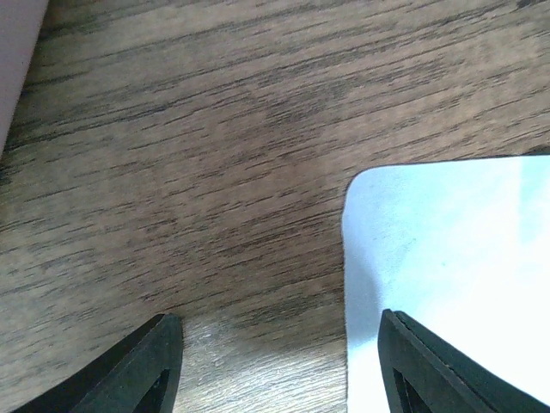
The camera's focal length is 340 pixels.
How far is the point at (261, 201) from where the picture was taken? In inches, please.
~3.6 inches
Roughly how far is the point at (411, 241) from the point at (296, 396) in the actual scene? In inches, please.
~2.4 inches
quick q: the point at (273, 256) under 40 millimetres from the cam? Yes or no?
No
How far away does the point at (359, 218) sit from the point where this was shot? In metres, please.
~0.096 metres
